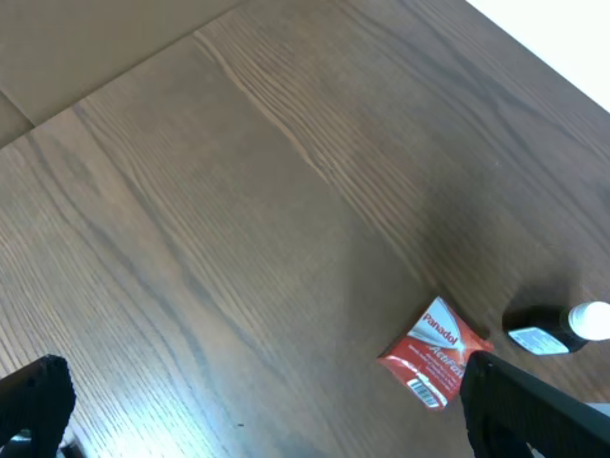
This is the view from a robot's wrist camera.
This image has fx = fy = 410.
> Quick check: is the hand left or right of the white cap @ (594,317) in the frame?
left
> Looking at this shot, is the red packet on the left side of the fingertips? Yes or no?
No
